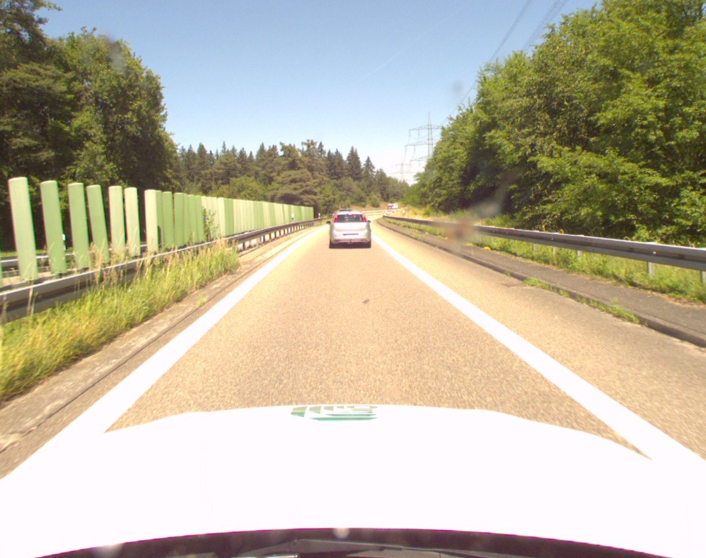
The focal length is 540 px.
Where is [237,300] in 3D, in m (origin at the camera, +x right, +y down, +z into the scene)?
(-1.94, 0.33, 8.95)

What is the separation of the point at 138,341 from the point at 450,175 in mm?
51339

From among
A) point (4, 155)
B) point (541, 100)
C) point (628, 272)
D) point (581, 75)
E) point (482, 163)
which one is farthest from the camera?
point (482, 163)

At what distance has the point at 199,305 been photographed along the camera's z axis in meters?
8.45

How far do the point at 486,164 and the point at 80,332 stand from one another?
37.6m

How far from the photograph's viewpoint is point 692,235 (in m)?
16.1

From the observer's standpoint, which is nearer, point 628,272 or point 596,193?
point 628,272

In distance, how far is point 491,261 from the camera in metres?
14.1

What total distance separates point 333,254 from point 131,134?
2079cm

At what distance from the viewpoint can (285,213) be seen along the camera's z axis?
31977 mm

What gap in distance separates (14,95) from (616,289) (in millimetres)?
33970

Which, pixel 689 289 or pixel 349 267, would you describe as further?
pixel 349 267

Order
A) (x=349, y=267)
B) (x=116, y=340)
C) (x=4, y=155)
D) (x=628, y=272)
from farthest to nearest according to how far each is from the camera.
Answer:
(x=4, y=155) > (x=349, y=267) > (x=628, y=272) > (x=116, y=340)

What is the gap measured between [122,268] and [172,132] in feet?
111

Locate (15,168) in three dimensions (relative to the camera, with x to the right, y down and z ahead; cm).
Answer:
(-2087, -664, 3135)

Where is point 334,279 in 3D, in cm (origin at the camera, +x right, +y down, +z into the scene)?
(-43, -2, 1164)

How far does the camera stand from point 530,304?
875cm

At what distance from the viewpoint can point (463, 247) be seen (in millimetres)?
18517

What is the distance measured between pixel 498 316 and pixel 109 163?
106 feet

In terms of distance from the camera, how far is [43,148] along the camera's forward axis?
3362 cm

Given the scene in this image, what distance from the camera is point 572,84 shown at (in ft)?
72.1

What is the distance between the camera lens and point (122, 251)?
827 cm

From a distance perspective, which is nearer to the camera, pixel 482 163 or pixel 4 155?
pixel 4 155
